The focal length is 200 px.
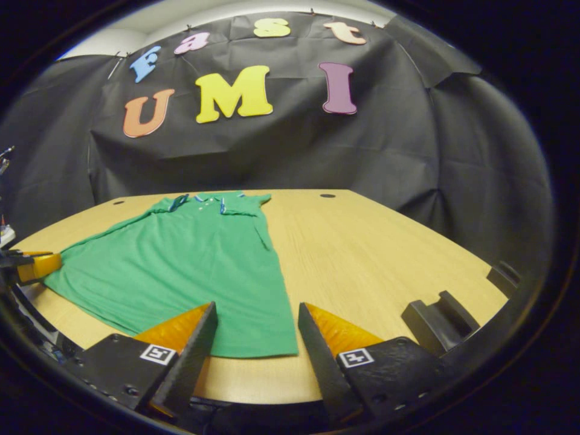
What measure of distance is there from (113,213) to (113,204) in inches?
8.32

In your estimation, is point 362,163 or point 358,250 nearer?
point 358,250

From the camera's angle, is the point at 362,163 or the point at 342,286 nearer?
the point at 342,286

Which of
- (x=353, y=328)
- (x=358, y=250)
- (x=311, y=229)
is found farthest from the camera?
(x=311, y=229)

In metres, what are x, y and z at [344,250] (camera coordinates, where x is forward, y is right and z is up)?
(0.303, 0.090, -0.060)

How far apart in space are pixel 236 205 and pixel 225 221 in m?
0.116

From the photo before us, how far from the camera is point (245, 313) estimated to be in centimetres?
16.5

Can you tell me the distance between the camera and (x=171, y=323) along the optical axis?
92 mm

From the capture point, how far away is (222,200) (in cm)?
55.7

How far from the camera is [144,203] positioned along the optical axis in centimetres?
58.0

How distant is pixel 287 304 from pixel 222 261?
12.7cm

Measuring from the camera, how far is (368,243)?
1.082ft

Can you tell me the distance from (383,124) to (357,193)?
38.0 cm

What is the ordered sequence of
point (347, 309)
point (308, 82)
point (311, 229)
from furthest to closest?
point (308, 82) > point (311, 229) > point (347, 309)

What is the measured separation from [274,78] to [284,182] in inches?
21.90

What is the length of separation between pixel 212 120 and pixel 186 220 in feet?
1.909

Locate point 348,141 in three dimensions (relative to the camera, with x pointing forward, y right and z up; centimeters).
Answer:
(73.7, 25.8, 36.1)

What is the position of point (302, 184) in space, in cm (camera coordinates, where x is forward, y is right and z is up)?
(81.6, 5.5, 15.9)

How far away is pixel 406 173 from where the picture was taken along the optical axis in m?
0.693

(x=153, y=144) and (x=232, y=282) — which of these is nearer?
(x=232, y=282)

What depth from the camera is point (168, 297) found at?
0.172 m

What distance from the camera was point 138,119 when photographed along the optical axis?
633mm

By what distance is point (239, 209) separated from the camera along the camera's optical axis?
1.575ft
